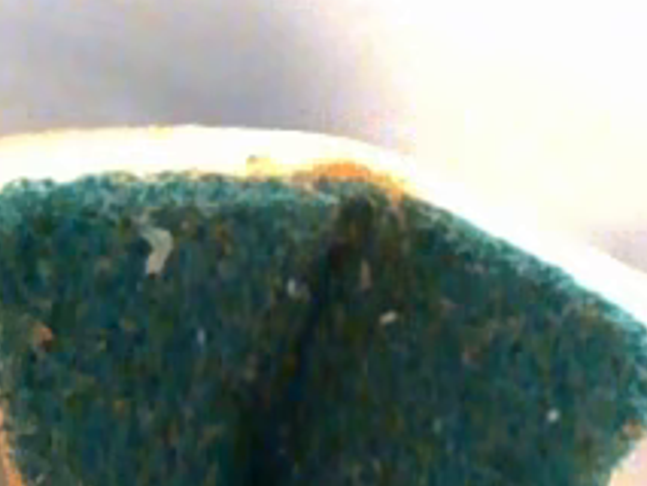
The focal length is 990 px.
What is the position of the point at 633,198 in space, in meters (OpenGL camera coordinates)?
(0.105, 0.014, -0.352)

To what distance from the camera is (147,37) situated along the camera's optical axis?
32.3 cm

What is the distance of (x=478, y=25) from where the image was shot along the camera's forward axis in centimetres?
36.2

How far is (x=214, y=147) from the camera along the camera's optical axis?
1.027ft

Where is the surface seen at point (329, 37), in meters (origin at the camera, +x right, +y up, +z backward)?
(0.001, 0.067, -0.342)

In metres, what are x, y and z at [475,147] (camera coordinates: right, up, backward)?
(0.050, 0.031, -0.342)

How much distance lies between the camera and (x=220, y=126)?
1.044ft

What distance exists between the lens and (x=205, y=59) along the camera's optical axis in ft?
1.07

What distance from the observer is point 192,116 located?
31.7cm

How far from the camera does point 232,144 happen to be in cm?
31.6

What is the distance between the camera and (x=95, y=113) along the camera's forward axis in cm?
30.7

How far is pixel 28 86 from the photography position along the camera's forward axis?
0.998 feet
